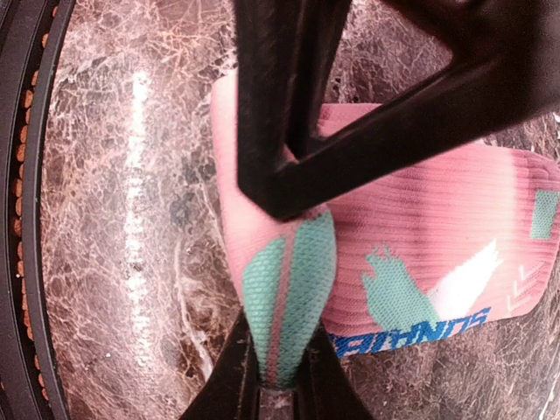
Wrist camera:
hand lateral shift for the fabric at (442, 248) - right 6.0 centimeters
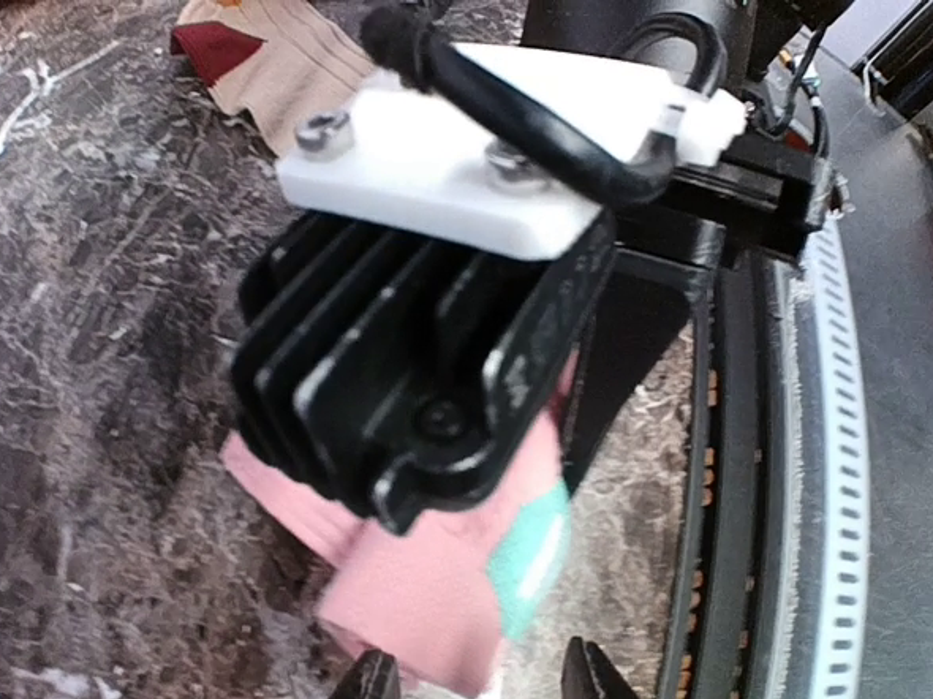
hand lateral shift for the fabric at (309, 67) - left 7.5 centimeters
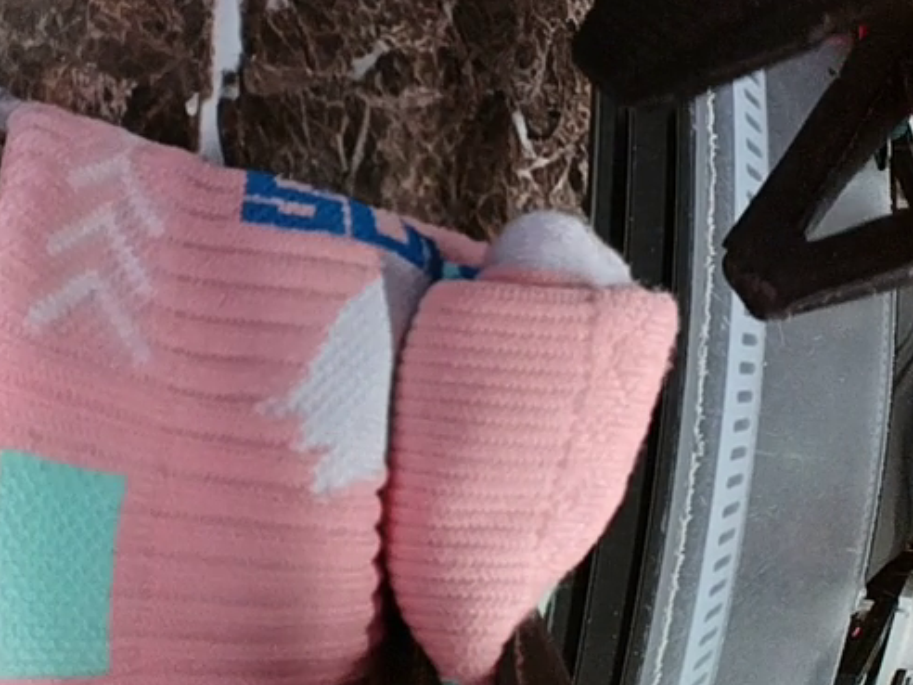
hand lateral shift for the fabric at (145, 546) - left 3.4 centimeters
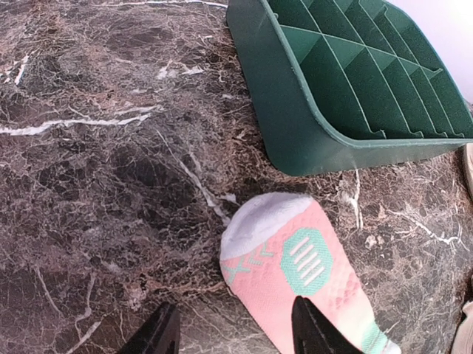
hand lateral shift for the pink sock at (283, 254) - right 3.6 centimeters
